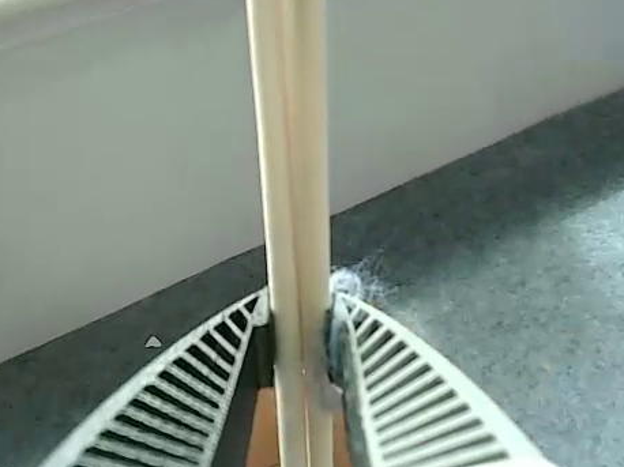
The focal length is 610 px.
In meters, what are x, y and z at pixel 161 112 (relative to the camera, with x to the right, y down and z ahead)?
(-0.097, -0.078, 0.396)

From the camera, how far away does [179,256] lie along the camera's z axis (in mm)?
486

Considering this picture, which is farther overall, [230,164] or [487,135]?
[487,135]

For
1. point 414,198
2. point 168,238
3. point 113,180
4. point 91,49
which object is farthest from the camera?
point 414,198

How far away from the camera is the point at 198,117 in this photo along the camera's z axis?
41.3 cm

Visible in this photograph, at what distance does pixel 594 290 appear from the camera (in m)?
0.46

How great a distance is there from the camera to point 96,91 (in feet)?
1.20

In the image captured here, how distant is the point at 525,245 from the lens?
19.34 inches

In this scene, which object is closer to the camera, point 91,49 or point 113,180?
point 91,49

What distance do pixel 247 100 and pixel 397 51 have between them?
122 millimetres

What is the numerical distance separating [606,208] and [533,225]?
2.49 inches

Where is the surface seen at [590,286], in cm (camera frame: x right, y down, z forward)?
(20.7, 3.9, 45.8)

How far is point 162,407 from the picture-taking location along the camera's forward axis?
0.10 m

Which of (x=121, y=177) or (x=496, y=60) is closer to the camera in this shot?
(x=121, y=177)

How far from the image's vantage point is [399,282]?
48.0cm

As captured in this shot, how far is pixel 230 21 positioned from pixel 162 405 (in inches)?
12.64

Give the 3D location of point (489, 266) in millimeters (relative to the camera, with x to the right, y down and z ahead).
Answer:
(139, 26, 481)

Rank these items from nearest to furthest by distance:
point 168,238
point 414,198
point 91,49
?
point 91,49 → point 168,238 → point 414,198

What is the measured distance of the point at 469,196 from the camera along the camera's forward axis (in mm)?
535

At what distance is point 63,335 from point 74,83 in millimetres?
214

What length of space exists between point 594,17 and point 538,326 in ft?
0.93

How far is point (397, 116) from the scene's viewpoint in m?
0.50
